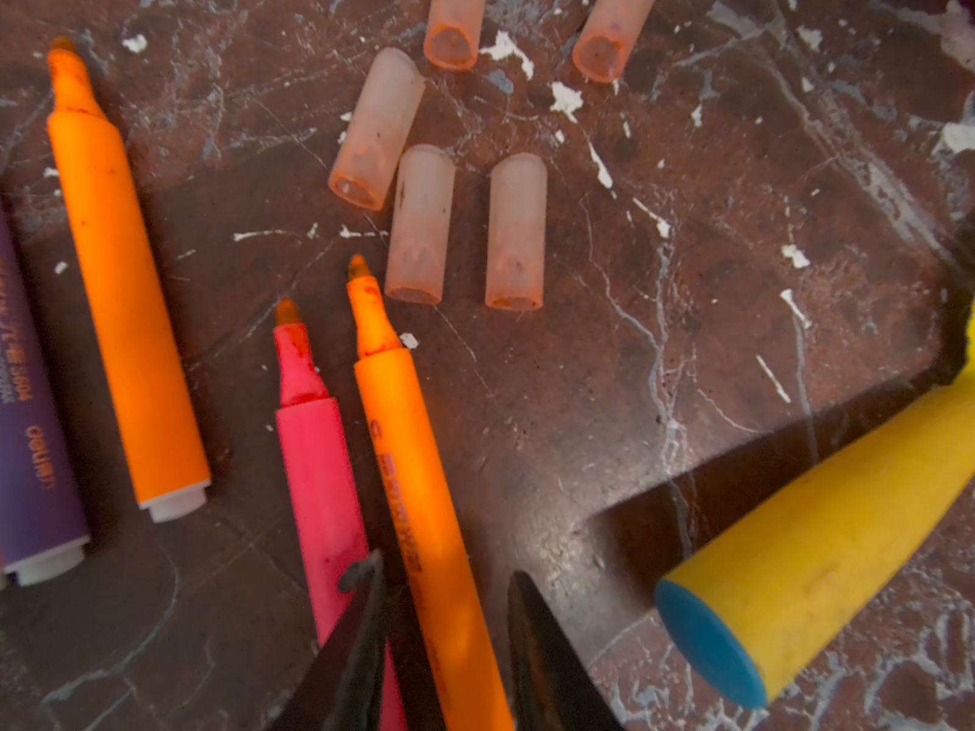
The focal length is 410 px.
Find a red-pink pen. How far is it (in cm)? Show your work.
Pixel: (333, 539)
Edge pixels: (287, 473), (349, 461)
Span in the image = sqrt((349 - 287)**2 + (473 - 461)**2) = 63 px
Real span ~ 1.5 cm
Distance = focal length * real span / span in the image = 410 * 1.5 / 63 = 9.8 cm
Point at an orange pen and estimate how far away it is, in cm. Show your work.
Pixel: (458, 646)
Edge pixels: (389, 505), (447, 489)
Span in the image = sqrt((447 - 389)**2 + (505 - 489)**2) = 60 px
Real span ~ 1.5 cm
Distance = focal length * real span / span in the image = 410 * 1.5 / 60 = 10.2 cm
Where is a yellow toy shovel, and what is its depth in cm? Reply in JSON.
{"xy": [763, 597], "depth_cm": 8.1}
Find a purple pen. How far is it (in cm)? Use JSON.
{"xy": [19, 448], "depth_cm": 9.7}
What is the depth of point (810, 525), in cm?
9.0
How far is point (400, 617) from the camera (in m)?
0.109
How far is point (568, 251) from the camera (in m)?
0.120
